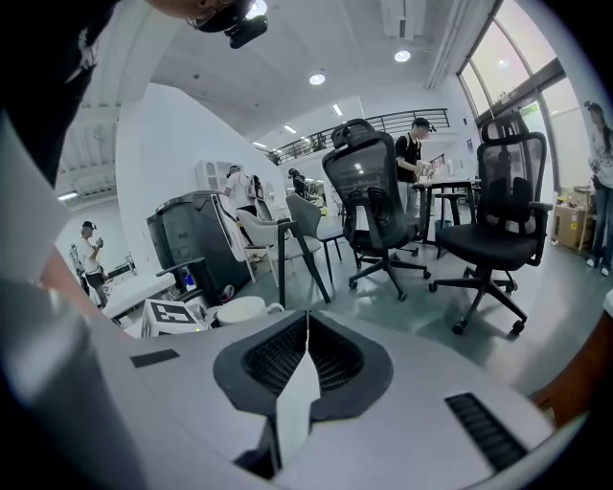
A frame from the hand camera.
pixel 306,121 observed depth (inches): 207.6
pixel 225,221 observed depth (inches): 54.0
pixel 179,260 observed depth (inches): 44.9
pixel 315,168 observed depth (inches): 226.4
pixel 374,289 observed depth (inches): 41.3
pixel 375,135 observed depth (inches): 22.8
